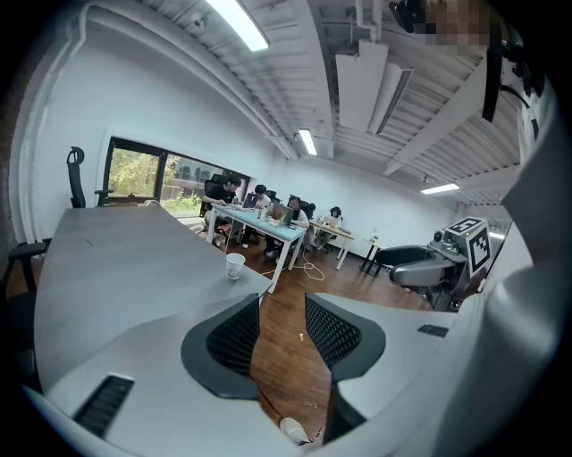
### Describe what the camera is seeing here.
A fisheye view of a white-walled office with a wood-look floor, showing a large gray table with a white cup on it, people working at desks in the back, and dark gripper fingers in the foreground.

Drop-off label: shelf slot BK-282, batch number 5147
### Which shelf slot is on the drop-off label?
BK-282

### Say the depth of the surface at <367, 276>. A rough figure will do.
Around 2.9 m.

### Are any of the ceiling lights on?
Yes, several of the ceiling lights are lit.

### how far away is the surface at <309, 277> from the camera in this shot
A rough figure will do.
Around 2.2 m.

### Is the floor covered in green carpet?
No, it's brown wood-look flooring.

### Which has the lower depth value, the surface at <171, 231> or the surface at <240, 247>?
The surface at <171, 231>.

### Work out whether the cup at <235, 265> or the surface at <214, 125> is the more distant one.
The surface at <214, 125>.

